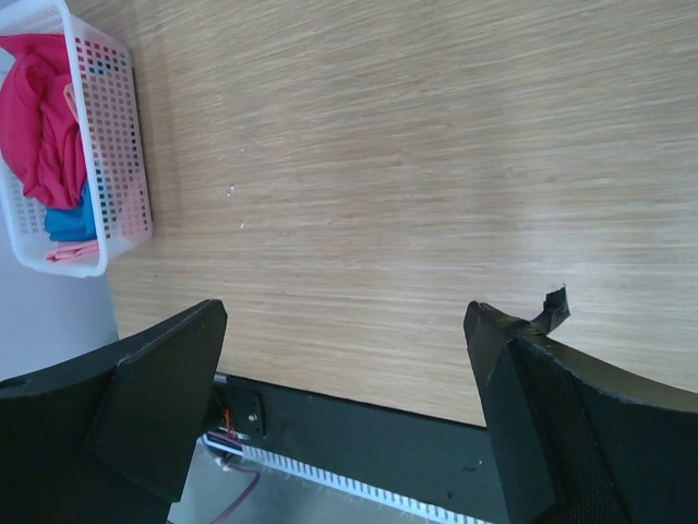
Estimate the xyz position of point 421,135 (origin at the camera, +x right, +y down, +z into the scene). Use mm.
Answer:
(68, -121, 412)

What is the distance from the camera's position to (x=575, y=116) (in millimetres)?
344

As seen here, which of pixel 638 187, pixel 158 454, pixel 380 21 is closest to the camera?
pixel 158 454

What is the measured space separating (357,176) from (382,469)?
345mm

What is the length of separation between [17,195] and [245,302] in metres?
0.421

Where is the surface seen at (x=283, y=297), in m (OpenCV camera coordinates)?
(-0.086, 0.046, 0.543)

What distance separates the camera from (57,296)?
2.420ft

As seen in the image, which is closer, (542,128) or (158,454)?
(158,454)

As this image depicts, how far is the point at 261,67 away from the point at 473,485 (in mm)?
521

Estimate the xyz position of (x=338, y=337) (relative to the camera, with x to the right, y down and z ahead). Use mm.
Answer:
(-14, 91, 510)

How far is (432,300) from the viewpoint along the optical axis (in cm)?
43.9

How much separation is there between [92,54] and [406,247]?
17.93 inches

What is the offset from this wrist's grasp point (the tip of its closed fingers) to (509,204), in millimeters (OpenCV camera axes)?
(146, -69, 234)

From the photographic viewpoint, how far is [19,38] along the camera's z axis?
583 millimetres

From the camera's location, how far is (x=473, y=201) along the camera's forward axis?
399 millimetres

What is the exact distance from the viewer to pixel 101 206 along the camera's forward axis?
1.782ft

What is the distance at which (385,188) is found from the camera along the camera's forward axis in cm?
44.1

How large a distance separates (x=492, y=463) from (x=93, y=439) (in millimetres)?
446

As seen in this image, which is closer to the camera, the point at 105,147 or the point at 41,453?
the point at 41,453

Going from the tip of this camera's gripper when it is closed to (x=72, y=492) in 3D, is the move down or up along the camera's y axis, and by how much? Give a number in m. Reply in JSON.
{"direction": "down", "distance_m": 0.022}

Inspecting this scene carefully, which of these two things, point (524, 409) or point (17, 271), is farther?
point (17, 271)

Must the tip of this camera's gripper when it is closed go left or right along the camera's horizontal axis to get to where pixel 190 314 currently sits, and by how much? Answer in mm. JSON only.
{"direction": "left", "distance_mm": 44}

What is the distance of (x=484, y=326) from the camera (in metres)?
0.134

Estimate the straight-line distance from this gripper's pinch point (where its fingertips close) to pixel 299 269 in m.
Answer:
0.376

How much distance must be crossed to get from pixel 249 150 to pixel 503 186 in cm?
30.6

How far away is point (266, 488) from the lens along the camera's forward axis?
2.064 ft

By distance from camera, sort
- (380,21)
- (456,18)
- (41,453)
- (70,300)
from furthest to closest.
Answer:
(70,300) → (380,21) → (456,18) → (41,453)
